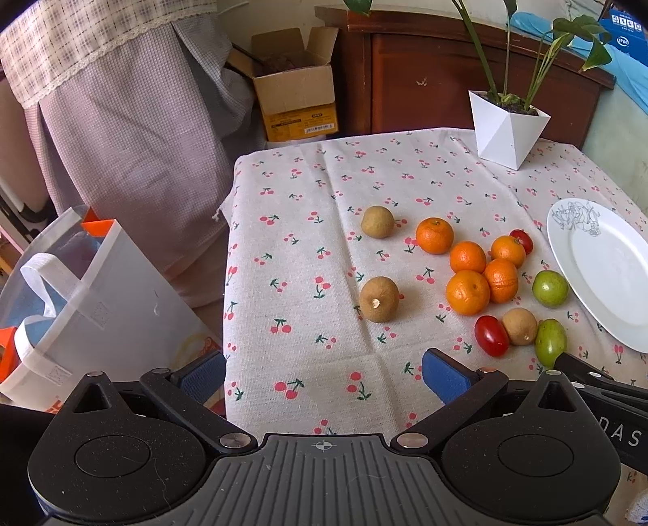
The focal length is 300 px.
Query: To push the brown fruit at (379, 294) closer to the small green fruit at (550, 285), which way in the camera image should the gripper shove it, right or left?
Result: Right
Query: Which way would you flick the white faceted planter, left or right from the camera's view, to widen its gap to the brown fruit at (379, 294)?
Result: Right
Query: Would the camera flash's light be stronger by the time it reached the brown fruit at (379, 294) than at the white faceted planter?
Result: Yes
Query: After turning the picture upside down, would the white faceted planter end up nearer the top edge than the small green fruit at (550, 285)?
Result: No
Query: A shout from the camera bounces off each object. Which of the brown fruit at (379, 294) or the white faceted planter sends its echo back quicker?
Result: The brown fruit
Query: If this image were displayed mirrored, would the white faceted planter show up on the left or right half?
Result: Left
